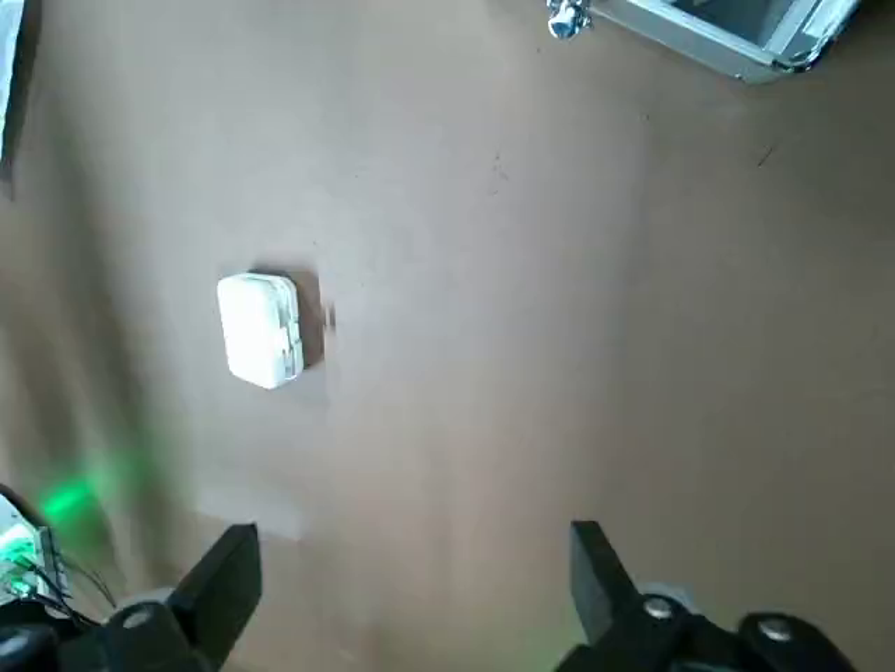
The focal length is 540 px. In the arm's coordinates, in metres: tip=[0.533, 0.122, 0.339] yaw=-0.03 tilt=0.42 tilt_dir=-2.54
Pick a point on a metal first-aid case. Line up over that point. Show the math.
Metal first-aid case: at (737, 48)
Spot straight below the gripper: (575, 271)
Gap right in the picture ≈ 0.084 m
Gap up in the picture ≈ 0.147 m
Picture right, in the arm's axes = (cos(yaw), sin(yaw)) = (cos(-0.03), sin(-0.03)) = (1.000, -0.030)
Picture up, in the arm's axes = (-sin(yaw), cos(yaw)) = (0.030, 1.000)
Move = gap right × picture right + gap up × picture up = 0.084 × (1.000, -0.030) + 0.147 × (0.030, 1.000) = (0.088, 0.144) m
Goal = tip + move = (0.533, 0.122) + (0.088, 0.144) = (0.621, 0.266) m
Distance to move = √(0.088² + 0.144²) = 0.169 m
Lined up before the move (within 0.02 m)? 0.169 ≥ 0.02, so no
